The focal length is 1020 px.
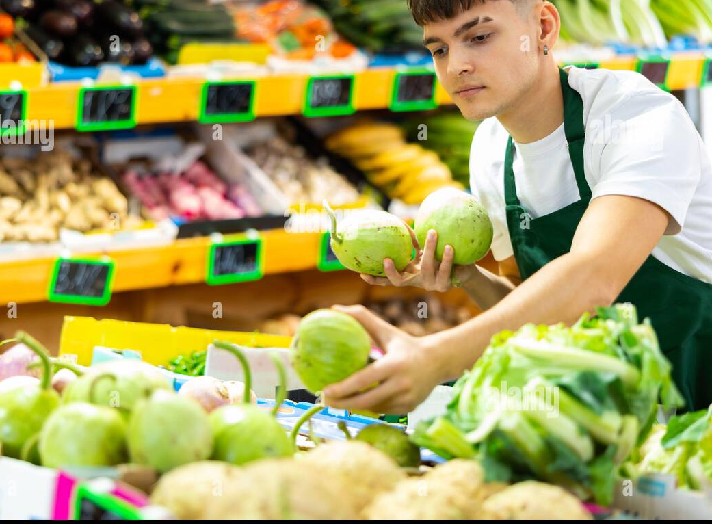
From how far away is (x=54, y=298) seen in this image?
3.35 m

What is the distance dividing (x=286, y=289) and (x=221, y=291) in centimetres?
33

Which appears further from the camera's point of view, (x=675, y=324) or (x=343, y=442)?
(x=675, y=324)

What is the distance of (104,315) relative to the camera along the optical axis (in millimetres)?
3889

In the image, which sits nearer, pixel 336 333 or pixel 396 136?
pixel 336 333

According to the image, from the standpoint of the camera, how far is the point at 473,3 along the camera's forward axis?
2113 millimetres

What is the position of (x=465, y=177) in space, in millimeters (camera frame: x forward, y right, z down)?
(4662, 498, -385)

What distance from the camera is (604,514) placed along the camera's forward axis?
1.32 metres

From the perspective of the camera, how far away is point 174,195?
3954mm

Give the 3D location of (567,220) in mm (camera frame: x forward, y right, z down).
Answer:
(2302, 473, -93)

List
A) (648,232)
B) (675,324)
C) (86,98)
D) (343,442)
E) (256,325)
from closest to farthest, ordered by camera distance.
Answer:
1. (343,442)
2. (648,232)
3. (675,324)
4. (86,98)
5. (256,325)

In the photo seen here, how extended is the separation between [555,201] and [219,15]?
91.5 inches

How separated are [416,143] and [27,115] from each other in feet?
6.43

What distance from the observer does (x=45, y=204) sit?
11.9ft

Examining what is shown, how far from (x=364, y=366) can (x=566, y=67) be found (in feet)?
3.83

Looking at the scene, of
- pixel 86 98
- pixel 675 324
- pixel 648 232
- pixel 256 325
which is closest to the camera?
pixel 648 232

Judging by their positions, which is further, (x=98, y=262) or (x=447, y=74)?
(x=98, y=262)

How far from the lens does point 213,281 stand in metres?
3.64

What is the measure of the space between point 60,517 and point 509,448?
0.58 meters

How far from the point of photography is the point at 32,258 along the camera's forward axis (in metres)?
3.36

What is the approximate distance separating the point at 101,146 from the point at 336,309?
112 inches

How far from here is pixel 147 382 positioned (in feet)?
4.86

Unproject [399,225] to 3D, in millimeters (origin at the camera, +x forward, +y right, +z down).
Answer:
(2209, 94, -79)
